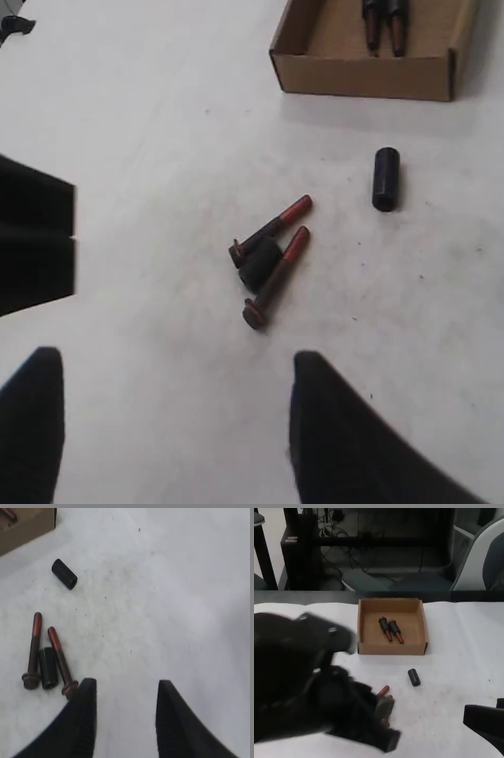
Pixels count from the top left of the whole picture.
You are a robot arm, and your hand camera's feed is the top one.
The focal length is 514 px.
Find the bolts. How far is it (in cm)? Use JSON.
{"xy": [283, 270], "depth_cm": 34.5}
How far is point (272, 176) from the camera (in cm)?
41.1
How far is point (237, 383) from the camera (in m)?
0.331
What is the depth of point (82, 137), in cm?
55.1
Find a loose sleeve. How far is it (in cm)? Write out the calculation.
Pixel: (386, 178)
Endpoints: (386, 147), (386, 211)
Size in the image = 211 - 147 = 64 px
Actual size: about 4.3 cm
Depth = focal length * actual size / size in the image = 514 * 4.3 / 64 = 34.5 cm
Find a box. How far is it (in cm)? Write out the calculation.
Pixel: (361, 79)
Endpoints: (269, 50), (466, 50)
Size in the image = 466 - 269 = 197 px
Actual size: about 14.1 cm
Depth = focal length * actual size / size in the image = 514 * 14.1 / 197 = 36.8 cm
